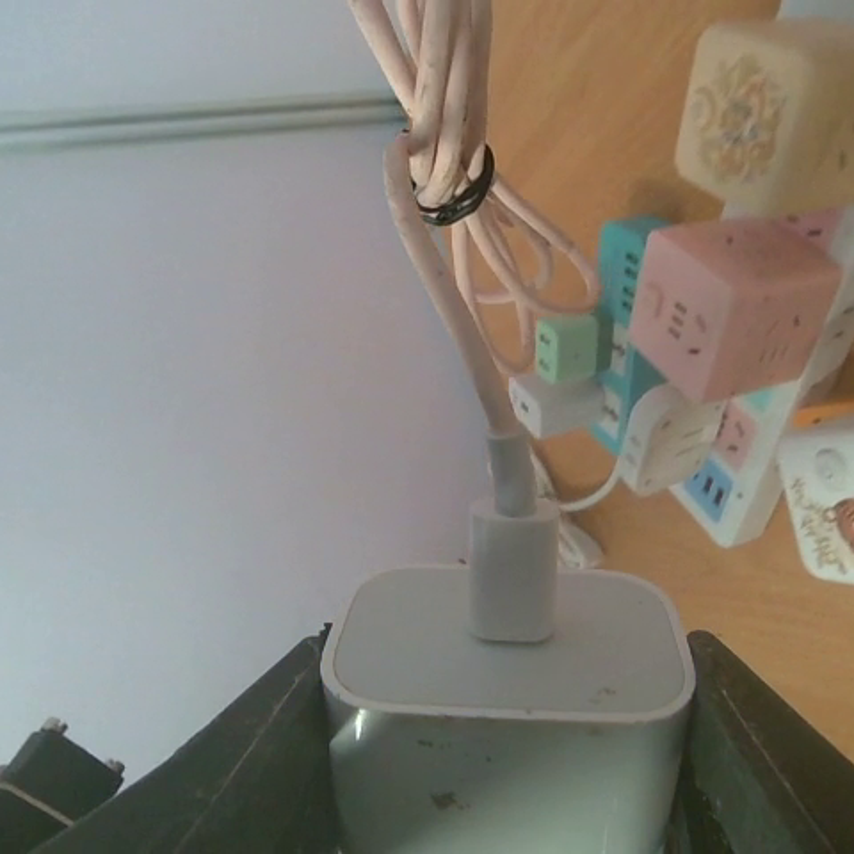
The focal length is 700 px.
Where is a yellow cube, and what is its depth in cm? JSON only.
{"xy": [799, 102], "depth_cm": 22.1}
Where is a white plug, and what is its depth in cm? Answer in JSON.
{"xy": [673, 431], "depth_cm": 35.2}
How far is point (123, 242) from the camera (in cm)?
71.4
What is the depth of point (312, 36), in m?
0.685
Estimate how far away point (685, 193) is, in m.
0.405
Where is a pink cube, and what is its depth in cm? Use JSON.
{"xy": [735, 294], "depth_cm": 26.6}
